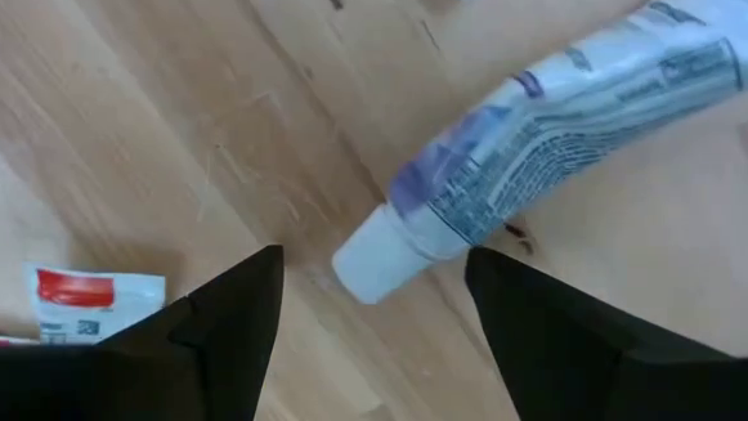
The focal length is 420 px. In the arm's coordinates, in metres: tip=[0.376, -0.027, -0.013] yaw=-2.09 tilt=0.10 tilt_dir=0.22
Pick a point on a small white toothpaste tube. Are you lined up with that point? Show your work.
Small white toothpaste tube: at (661, 66)
Going straight down, the gripper lands at: (380, 262)
Offset right in the image ≈ 0.048 m
Offset up in the image ≈ 0.049 m
Image right, in the arm's axes = (cos(yaw), sin(yaw)) = (cos(-2.09), sin(-2.09)) = (-0.496, -0.868)
Image up, in the arm's axes = (-sin(yaw), cos(yaw)) = (0.868, -0.496)
Move = offset right * image right + offset up * image up = 0.048 * (-0.496, -0.868) + 0.049 * (0.868, -0.496) = (0.019, -0.066) m
Goal = tip + move = (0.376, -0.027) + (0.019, -0.066) = (0.395, -0.093) m
Length of the move = sqrt(0.019^2 + (-0.066)^2) = 0.069 m
Lined up (within 0.02 m)? 0.069 >= 0.02, so no
